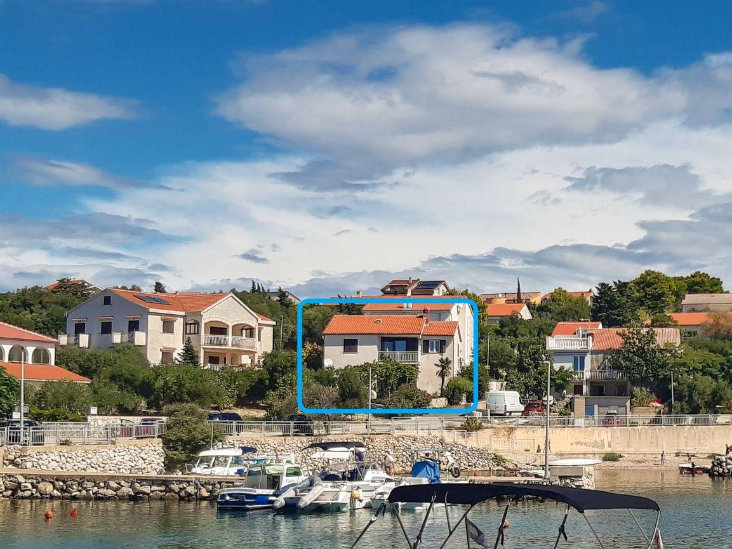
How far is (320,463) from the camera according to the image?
60.2 m

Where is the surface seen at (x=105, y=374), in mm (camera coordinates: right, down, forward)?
(-19065, 7387, 78229)

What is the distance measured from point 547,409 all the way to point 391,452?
1015 centimetres

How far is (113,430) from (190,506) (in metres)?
11.8

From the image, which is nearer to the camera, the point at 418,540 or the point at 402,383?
the point at 418,540

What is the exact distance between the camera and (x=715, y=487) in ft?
204

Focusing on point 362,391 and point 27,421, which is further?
point 362,391

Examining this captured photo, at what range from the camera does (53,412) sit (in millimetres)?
62800

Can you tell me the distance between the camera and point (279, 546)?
35.9 meters

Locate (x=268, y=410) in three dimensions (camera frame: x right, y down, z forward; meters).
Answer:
(-6.85, 9.62, 75.01)

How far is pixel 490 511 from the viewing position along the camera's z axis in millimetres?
46583

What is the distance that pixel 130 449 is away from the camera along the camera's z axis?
58733mm

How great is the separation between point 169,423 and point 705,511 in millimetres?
30108

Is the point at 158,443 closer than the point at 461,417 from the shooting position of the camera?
Yes

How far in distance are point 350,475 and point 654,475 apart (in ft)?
86.6

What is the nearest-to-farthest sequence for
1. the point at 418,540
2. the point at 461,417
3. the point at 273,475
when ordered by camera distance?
the point at 418,540 < the point at 273,475 < the point at 461,417

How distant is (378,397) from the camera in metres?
76.2

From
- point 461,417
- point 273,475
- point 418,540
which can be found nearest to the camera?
point 418,540

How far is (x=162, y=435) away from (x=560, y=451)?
95.8ft

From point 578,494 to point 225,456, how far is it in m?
43.0

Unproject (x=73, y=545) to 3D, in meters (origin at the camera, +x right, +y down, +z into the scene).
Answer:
(-9.75, 9.06, 35.35)

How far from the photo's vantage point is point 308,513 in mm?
47425

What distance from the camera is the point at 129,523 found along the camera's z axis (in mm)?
42419
